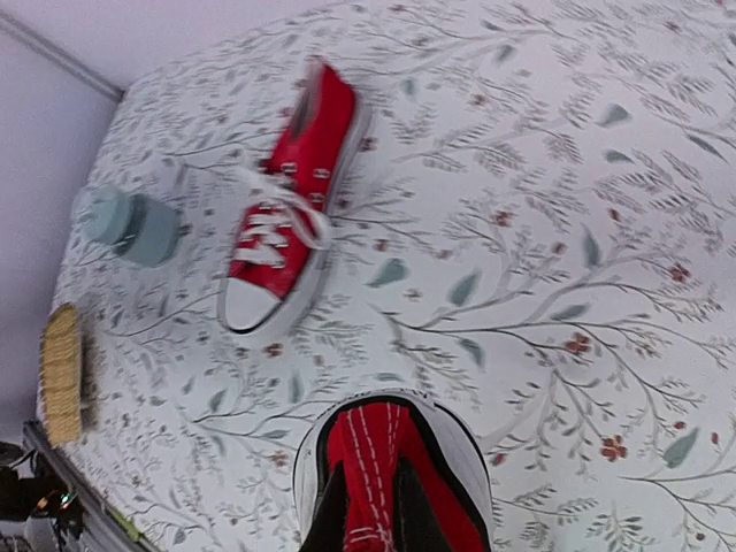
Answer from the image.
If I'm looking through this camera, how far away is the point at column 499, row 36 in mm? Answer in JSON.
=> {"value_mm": 315}
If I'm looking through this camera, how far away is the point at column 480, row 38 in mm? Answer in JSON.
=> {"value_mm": 324}
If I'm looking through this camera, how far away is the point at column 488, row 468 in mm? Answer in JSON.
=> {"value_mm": 235}
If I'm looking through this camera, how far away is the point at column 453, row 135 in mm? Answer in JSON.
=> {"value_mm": 309}
